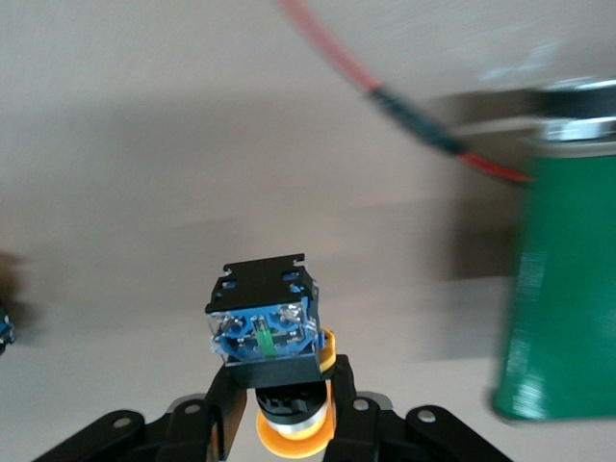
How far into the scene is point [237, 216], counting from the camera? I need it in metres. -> The depth is 0.226 m.
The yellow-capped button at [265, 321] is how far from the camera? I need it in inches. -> Maybe 4.9 in.
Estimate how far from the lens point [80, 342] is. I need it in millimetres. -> That's 270 mm.
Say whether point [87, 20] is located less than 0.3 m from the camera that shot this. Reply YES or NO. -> YES
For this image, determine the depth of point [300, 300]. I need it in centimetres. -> It's 12.6 cm away.
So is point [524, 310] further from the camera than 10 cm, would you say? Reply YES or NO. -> YES
